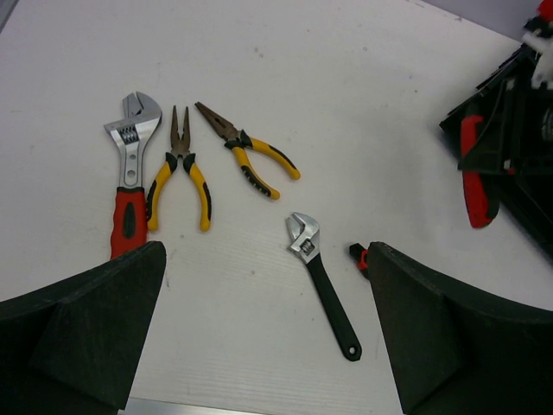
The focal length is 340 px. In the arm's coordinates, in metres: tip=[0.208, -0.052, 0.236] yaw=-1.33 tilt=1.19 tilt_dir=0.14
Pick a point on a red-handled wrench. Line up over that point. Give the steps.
Red-handled wrench: at (131, 133)
Spot straight below the gripper: (220, 289)
Gap right in the picture ~ -0.114 m
Gap up in the picture ~ 0.175 m
Picture right, in the arm's axes = (cos(yaw), sin(yaw)) = (cos(-1.33), sin(-1.33)) = (0.238, -0.971)
Picture up, in the arm's axes = (-sin(yaw), cos(yaw)) = (0.971, 0.238)
Move = gap right * picture right + gap up * picture up = -0.114 * (0.238, -0.971) + 0.175 * (0.971, 0.238) = (0.143, 0.152) m
New position = tip + move = (0.208, -0.052) + (0.143, 0.152) = (0.351, 0.100) m
Length of the move = sqrt(0.143**2 + 0.152**2) = 0.209 m
Already lined up (within 0.02 m)? 0.209 >= 0.02, so no
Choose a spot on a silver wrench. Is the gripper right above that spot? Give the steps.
Silver wrench: at (304, 228)
Spot straight below the gripper: (220, 289)
Gap right in the picture ~ 0.099 m
Gap up in the picture ~ 0.075 m
Picture right, in the arm's axes = (cos(yaw), sin(yaw)) = (cos(-1.33), sin(-1.33)) = (0.238, -0.971)
Picture up, in the arm's axes = (-sin(yaw), cos(yaw)) = (0.971, 0.238)
Move = gap right * picture right + gap up * picture up = 0.099 * (0.238, -0.971) + 0.075 * (0.971, 0.238) = (0.096, -0.078) m
New position = tip + move = (0.208, -0.052) + (0.096, -0.078) = (0.304, -0.130) m
Length of the move = sqrt(0.096**2 + (-0.078)**2) = 0.124 m
Lined up (within 0.02 m)? 0.124 >= 0.02, so no
